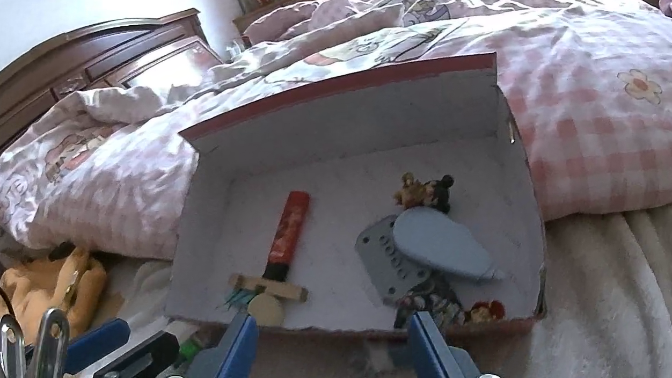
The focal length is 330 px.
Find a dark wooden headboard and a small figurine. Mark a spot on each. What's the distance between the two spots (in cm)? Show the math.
Dark wooden headboard: pixel (81, 58), depth ≈ 94.2 cm
Small figurine: pixel (433, 194), depth ≈ 22.2 cm
Difference across the image ≈ 134.7 cm
Depth difference = 94.2 - 22.2 = 72.0 cm
Distance = √(difference across the image² + depth difference²) = √(134.7² + 72.0²) = 152.7 cm
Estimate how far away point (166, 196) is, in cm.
36.9
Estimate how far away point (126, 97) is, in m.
0.643
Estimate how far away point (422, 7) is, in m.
0.762
